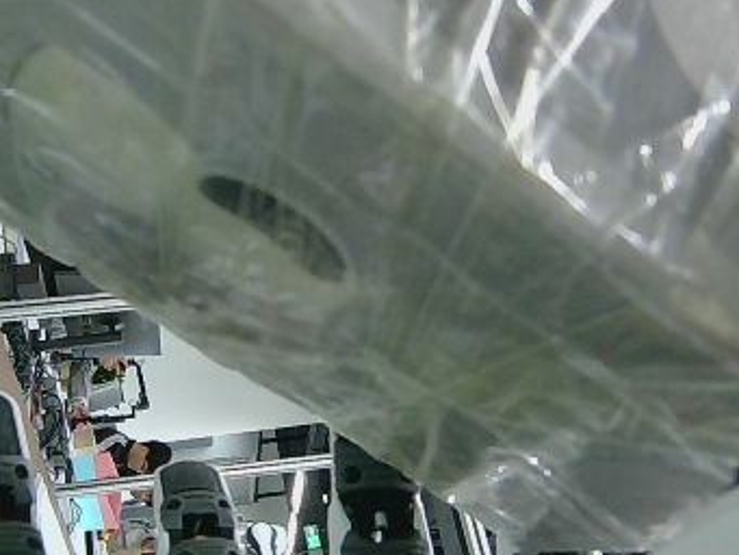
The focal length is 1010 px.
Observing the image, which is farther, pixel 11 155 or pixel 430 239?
pixel 11 155

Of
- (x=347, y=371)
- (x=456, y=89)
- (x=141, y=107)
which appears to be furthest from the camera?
(x=347, y=371)

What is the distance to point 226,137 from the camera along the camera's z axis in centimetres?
14.9

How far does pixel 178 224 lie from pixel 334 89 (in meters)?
0.04

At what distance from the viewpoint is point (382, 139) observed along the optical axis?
13.5 centimetres

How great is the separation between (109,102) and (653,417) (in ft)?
0.32

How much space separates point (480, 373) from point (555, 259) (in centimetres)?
3.2

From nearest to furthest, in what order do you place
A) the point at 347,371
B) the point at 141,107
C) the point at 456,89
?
1. the point at 456,89
2. the point at 141,107
3. the point at 347,371

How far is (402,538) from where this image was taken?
0.21m

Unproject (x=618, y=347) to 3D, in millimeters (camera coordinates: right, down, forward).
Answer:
(35, 10, 146)

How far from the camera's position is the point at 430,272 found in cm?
15.3

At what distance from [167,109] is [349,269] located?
0.123ft

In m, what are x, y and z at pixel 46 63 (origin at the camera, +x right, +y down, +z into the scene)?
(-0.050, -0.033, 0.154)

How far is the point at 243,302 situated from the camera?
17.5cm

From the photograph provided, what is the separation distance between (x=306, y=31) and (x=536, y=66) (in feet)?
0.10

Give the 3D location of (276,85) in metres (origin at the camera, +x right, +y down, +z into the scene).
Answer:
(-0.013, -0.026, 0.136)

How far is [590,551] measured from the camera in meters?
0.20

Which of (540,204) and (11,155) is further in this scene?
(11,155)

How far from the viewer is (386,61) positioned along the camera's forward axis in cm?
12.9

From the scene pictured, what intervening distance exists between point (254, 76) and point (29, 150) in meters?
0.05

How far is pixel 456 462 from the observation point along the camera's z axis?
0.18 m

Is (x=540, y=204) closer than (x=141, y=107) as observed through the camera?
Yes

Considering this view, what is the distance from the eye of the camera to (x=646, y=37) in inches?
5.62
